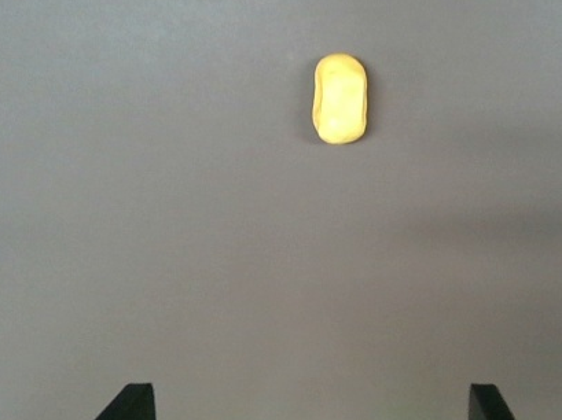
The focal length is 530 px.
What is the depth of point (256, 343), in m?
0.665
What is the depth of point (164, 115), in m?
0.594
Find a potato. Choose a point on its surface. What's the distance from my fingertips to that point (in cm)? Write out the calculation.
Where the fingertips would meet: at (313, 419), depth ~ 16.4 cm
Potato: at (344, 98), depth ~ 52.6 cm
Forward = object depth - fingertip depth = 52.6 - 16.4 = 36.2 cm
Right of the fingertips ~ 0.8 cm
Down from the fingertips ~ -18.1 cm
Total distance = sqrt(forward**2 + right**2 + down**2) = sqrt(36.2**2 + 0.8**2 + (-18.1)**2) = 40.5 cm
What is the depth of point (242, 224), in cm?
62.4
